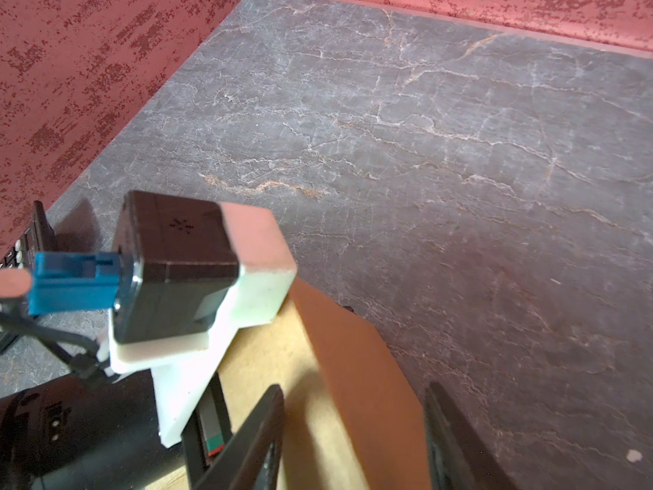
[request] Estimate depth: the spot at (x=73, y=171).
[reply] roughly 52.6cm
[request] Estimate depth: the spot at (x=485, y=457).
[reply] roughly 6.4cm
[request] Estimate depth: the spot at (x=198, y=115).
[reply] roughly 43.0cm
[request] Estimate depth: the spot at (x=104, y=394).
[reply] roughly 13.6cm
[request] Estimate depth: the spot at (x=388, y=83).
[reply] roughly 32.6cm
